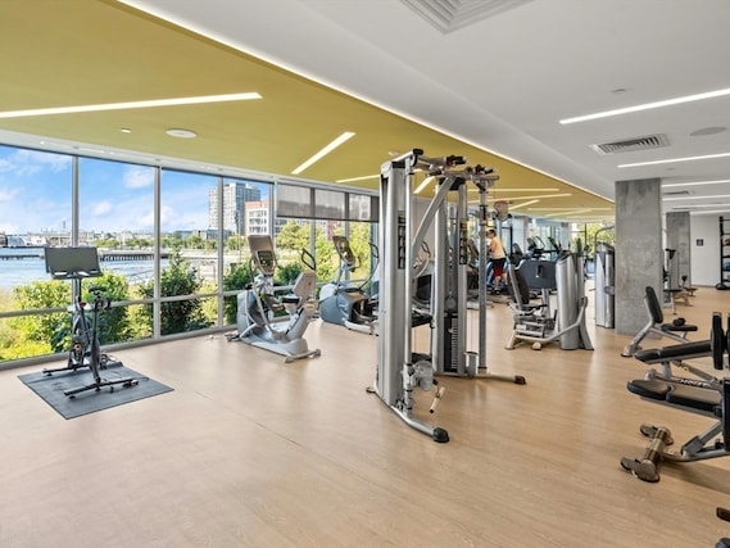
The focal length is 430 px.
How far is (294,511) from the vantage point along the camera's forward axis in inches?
90.2

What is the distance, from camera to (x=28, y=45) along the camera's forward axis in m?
2.57

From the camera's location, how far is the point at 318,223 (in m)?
8.96

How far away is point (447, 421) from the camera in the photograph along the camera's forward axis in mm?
3430

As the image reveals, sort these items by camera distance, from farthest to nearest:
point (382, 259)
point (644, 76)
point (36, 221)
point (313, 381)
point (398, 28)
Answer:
point (36, 221) > point (313, 381) > point (382, 259) > point (644, 76) > point (398, 28)

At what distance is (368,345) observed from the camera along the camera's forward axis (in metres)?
6.18

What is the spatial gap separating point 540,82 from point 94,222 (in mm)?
5796

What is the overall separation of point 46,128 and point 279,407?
147 inches

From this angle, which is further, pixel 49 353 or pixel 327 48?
pixel 49 353

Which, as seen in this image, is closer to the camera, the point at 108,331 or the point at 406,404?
the point at 406,404

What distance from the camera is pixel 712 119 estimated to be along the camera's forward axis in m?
3.79

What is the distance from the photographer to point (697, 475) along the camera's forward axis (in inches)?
103

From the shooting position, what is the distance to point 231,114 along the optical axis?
3.98 meters

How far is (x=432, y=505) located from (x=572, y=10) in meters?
2.68

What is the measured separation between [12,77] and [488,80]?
3388 millimetres

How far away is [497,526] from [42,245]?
20.0ft

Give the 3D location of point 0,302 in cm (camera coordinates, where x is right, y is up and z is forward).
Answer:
(-442, -34, 520)

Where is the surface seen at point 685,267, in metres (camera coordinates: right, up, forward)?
(9.86, 0.20, 13.00)

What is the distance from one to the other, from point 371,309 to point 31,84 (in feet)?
18.4

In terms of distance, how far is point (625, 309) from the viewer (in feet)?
22.3

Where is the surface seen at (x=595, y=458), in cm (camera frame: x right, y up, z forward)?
(153, -122, 281)

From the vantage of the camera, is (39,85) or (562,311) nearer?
(39,85)

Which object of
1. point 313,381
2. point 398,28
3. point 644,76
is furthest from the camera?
point 313,381
